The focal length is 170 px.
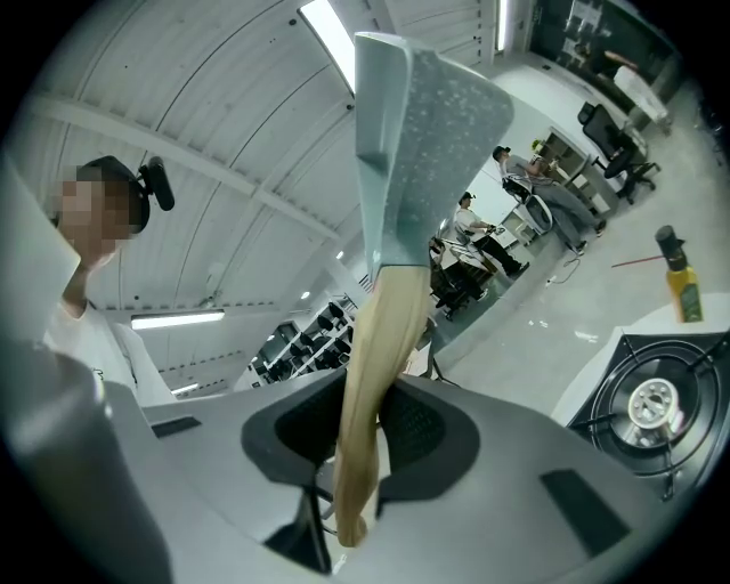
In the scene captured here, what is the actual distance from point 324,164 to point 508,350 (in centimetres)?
282.4

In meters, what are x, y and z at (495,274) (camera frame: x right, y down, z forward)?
(2.766, -0.316, 3.217)

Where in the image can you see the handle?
(371, 376)

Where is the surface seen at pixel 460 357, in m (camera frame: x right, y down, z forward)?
(1.294, 0.947, 2.137)

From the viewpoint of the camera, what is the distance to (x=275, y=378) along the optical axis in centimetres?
258.5

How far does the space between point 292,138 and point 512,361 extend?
2892 mm

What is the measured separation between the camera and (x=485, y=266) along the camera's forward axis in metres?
3.558

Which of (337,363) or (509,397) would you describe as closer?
(509,397)

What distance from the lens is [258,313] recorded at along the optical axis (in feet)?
9.102

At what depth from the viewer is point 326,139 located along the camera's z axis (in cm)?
145.5

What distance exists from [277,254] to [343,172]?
145.5cm

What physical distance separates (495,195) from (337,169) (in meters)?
3.335

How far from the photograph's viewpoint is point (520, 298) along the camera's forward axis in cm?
189.5

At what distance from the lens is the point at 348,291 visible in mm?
2704

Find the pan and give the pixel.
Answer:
(428, 148)

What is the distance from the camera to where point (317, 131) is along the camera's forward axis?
1.323 metres

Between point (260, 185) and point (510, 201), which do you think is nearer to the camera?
point (260, 185)

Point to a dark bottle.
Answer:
[682,284]

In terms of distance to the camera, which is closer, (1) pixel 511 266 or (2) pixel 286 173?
(2) pixel 286 173

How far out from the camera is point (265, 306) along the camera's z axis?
3006mm
